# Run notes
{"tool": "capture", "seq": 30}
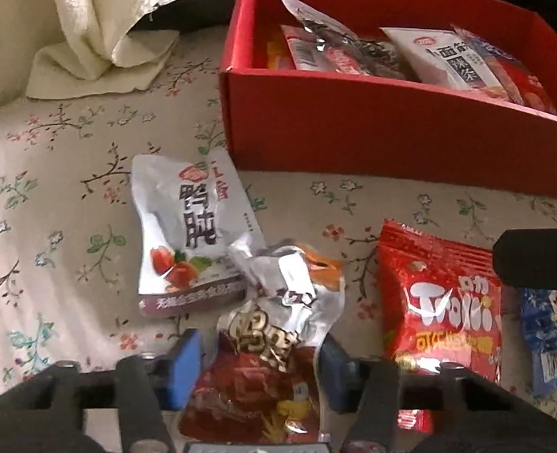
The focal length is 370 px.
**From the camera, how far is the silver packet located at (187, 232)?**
~0.177 meters

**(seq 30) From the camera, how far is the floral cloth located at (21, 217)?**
~0.189 meters

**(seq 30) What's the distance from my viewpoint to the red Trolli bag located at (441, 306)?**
~0.159 meters

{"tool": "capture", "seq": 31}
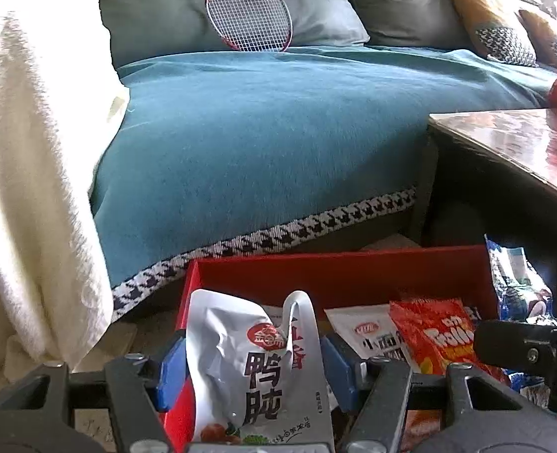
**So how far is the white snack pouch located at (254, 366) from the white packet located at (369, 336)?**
~0.164 meters

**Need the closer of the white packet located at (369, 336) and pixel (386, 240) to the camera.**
The white packet located at (369, 336)

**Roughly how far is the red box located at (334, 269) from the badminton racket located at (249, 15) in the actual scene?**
~0.680 meters

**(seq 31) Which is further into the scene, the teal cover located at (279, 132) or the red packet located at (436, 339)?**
The teal cover

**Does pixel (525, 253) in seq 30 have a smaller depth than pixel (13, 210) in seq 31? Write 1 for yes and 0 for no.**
1

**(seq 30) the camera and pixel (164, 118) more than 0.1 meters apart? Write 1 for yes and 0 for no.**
1

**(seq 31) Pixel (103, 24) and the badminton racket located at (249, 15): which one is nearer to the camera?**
Pixel (103, 24)

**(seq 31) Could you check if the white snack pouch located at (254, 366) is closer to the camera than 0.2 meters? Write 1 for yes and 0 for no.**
1

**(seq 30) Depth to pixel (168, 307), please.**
~0.164 meters

